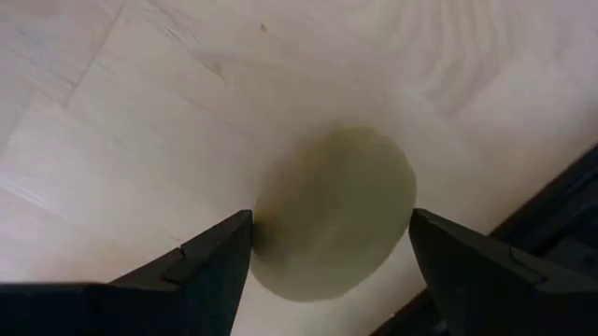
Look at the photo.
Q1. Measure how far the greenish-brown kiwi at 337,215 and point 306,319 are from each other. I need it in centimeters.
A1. about 8.5 cm

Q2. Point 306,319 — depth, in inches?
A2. about 6.5 in

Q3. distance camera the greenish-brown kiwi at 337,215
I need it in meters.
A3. about 0.111 m

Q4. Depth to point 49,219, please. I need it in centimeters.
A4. about 13.0 cm

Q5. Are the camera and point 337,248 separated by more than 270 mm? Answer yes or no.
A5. no

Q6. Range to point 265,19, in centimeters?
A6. about 10.9 cm

